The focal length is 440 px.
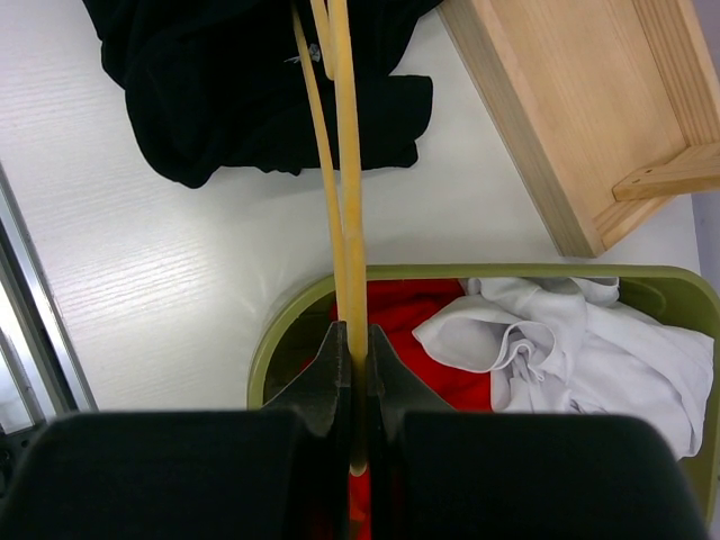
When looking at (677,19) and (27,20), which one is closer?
(27,20)

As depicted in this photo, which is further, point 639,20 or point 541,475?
point 639,20

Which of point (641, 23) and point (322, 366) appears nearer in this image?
point (322, 366)

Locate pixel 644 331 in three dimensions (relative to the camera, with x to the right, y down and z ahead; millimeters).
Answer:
(216, 44, 338)

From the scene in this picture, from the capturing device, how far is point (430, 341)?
0.32 m

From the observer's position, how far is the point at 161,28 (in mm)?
268

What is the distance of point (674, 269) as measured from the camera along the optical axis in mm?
335

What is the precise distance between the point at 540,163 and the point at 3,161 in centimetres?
46.8

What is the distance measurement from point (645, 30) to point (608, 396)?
16.79 inches

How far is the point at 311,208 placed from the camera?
16.26 inches

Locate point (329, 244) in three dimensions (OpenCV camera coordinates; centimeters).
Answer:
(-3.4, -2.9, 42.2)

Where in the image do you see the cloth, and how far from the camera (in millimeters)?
(225, 90), 296 millimeters

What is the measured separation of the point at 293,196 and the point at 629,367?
314mm

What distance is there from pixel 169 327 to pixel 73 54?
232 millimetres

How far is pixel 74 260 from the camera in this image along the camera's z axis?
0.36 m

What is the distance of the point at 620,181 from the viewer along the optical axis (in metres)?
0.51

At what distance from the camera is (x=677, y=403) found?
332 millimetres

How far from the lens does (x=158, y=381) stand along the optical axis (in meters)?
0.39
